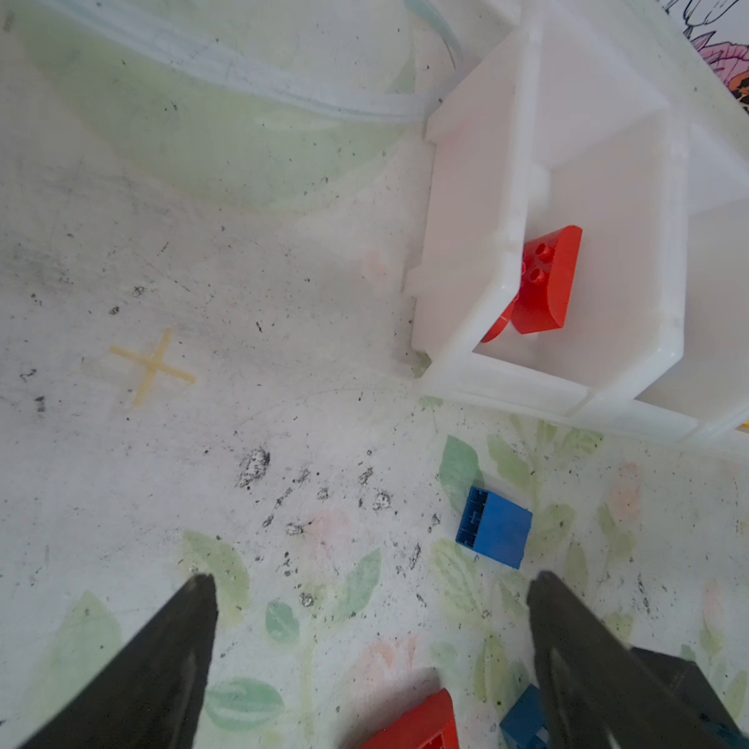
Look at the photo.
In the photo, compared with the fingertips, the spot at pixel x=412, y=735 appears lower.
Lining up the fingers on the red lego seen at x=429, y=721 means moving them 1.0 inches to the right and 5.9 inches down.
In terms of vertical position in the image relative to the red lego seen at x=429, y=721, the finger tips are further up.
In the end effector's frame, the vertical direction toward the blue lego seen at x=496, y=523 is down.
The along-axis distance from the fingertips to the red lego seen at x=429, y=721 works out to 1.8 inches.
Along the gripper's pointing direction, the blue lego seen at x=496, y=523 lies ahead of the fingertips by 4.2 inches.
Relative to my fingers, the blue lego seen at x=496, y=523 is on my right.
